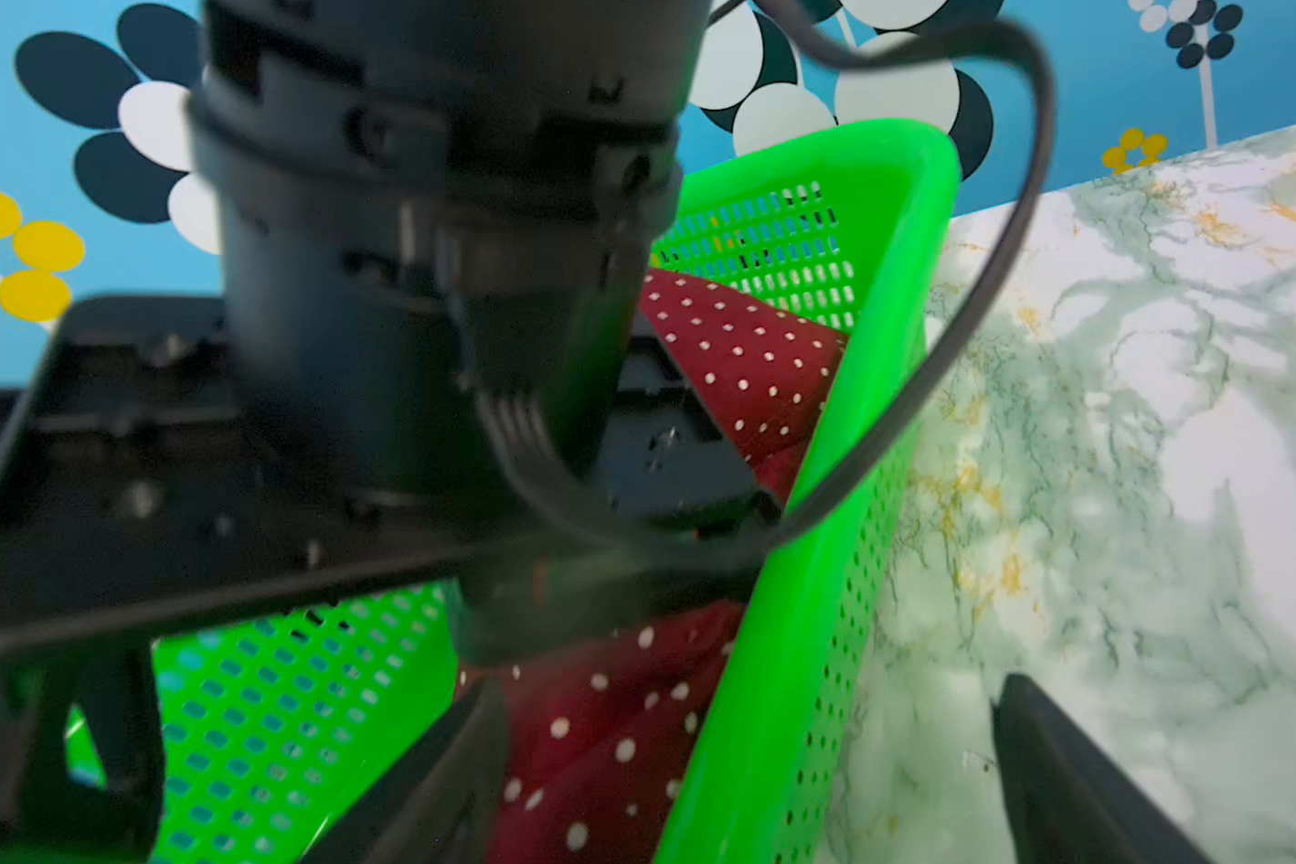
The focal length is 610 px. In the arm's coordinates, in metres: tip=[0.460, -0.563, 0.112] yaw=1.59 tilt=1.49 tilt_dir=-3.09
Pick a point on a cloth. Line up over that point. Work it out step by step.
Cloth: at (610, 757)
Where the gripper would land: (776, 759)
Error right in the image ~ -0.046 m
Error up in the image ~ 0.018 m
Image right, in the arm's axes = (cos(yaw), sin(yaw)) = (cos(1.59), sin(1.59)) = (-0.019, 1.000)
Image up, in the arm's axes = (-sin(yaw), cos(yaw)) = (-1.000, -0.019)
Move = error right * image right + error up * image up = -0.046 * (-0.019, 1.000) + 0.018 * (-1.000, -0.019) = (-0.017, -0.046) m
Goal = tip + move = (0.460, -0.563) + (-0.017, -0.046) = (0.443, -0.609) m
Length of the move = sqrt((-0.017)**2 + (-0.046)**2) = 0.049 m
Lined up before moving (within 0.02 m)? 0.049 >= 0.02, so no
